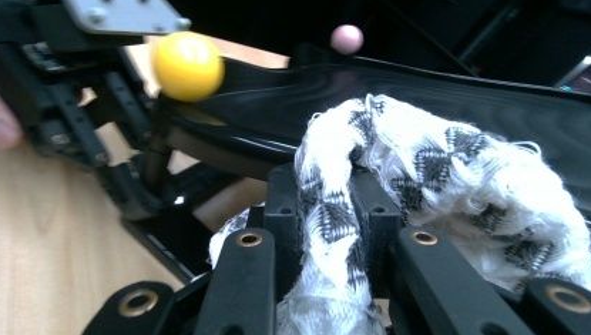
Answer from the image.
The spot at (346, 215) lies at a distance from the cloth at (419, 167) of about 3.2 cm.
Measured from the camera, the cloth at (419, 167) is 9.4 cm away.
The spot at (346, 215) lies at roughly 7.8 cm from the camera.
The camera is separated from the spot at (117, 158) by 24.6 cm.
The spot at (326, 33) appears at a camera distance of 142.4 cm.
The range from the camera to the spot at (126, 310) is 5.4 cm.
